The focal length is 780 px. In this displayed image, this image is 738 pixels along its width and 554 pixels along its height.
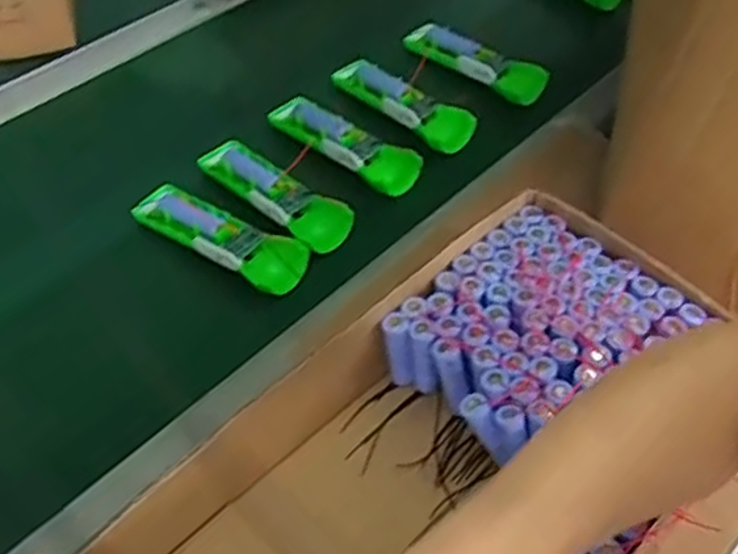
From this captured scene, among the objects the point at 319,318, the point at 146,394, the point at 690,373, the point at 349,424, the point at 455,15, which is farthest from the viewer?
the point at 146,394

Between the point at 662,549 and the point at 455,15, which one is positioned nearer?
the point at 662,549

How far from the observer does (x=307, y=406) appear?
0.508 meters

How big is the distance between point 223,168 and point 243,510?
1.025 ft

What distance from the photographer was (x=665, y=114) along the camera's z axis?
56.6 cm

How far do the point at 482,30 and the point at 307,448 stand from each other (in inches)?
29.20

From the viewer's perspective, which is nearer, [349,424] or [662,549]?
[662,549]

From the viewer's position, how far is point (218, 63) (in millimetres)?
1097

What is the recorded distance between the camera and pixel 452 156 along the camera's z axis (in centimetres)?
71.5

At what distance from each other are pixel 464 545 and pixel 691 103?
0.382m

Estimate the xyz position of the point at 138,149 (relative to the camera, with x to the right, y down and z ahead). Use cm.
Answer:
(-33.6, -18.7, 115.1)

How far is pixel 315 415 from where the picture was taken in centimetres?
51.5

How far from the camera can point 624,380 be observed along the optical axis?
335 mm

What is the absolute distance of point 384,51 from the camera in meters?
1.107

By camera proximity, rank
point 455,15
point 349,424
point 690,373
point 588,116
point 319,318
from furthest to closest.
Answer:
point 455,15, point 588,116, point 319,318, point 349,424, point 690,373

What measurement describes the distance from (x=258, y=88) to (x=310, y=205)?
1.692 ft

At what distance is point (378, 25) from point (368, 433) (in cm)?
72.0

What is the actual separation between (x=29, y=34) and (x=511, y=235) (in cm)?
55.3

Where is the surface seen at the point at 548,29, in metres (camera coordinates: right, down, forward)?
(0.224, -0.310, 0.970)

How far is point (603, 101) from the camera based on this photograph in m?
0.700

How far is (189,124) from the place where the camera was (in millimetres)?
1149

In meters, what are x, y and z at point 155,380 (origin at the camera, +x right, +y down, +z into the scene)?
(-0.324, 0.156, 1.199)

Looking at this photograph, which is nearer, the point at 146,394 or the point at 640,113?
the point at 640,113
